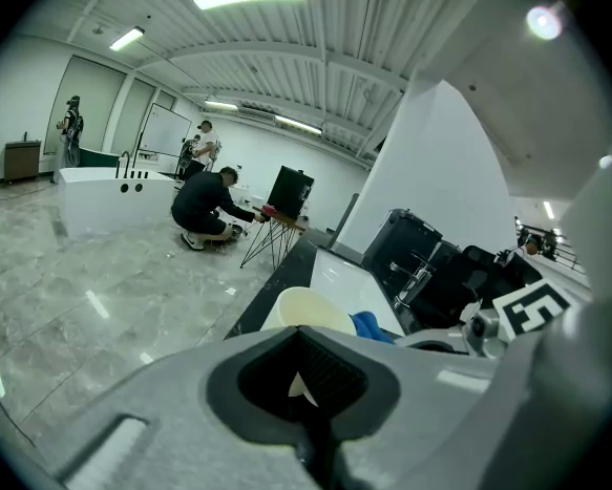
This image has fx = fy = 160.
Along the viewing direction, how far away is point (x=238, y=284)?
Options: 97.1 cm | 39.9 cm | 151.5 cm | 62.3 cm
151.5 cm
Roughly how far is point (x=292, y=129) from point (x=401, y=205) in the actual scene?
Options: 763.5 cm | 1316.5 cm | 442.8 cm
442.8 cm
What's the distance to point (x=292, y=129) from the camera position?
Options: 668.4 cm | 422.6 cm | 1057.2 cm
422.6 cm
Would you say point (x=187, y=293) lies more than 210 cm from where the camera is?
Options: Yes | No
No
